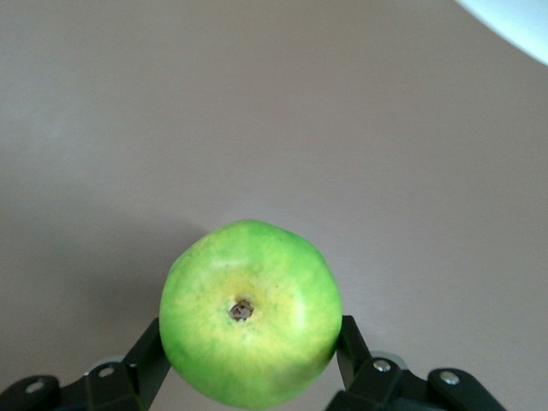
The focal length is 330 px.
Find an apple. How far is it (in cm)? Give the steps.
Pixel: (252, 310)
Endpoints: (165, 284), (335, 345)
Size in pixels = √((335 - 165)² + (345 - 284)²) = 181 px
Physical size ≈ 7.2 cm
Depth = focal length · physical size / size in pixels = 330 · 7.2 / 181 = 13.1 cm
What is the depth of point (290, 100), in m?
0.303
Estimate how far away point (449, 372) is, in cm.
10.1
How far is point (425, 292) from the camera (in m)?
0.286
